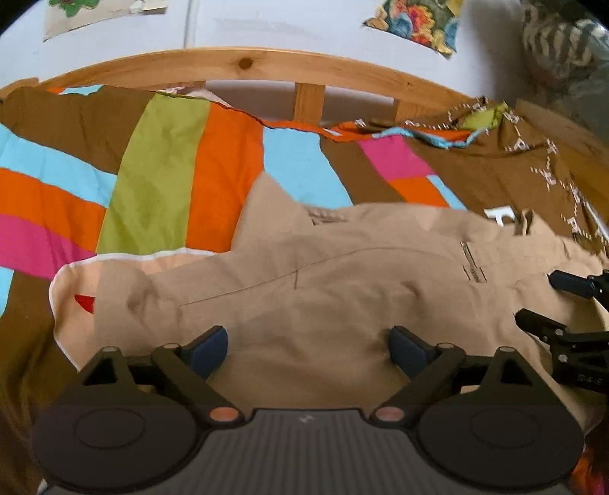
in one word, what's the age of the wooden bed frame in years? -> unknown, the photo can't show it
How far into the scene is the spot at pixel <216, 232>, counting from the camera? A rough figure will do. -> approximately 24 cm
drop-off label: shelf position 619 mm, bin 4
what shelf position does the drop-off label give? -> 619 mm
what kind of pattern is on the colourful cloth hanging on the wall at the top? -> a floral print
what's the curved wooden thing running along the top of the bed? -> a headboard or bed rail
